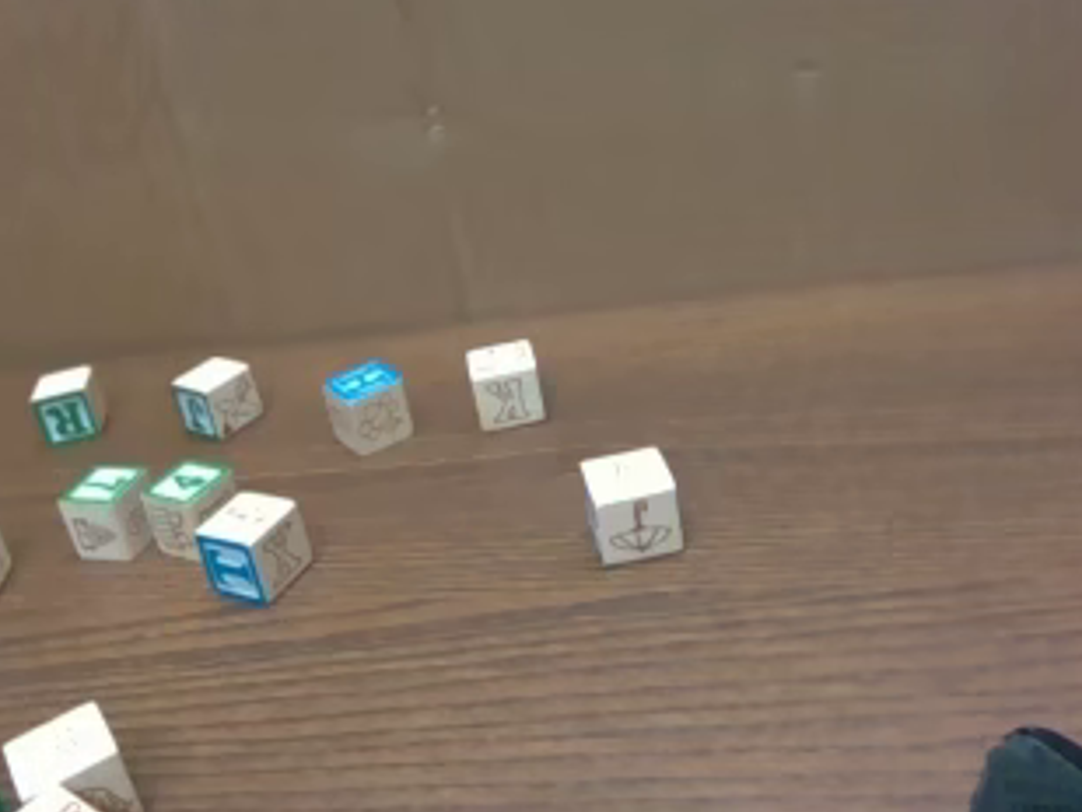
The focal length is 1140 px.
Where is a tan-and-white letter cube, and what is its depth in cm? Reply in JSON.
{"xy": [628, 477], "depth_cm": 41.8}
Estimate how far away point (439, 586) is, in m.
0.43
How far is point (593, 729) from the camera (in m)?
0.35
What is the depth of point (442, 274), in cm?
64.9
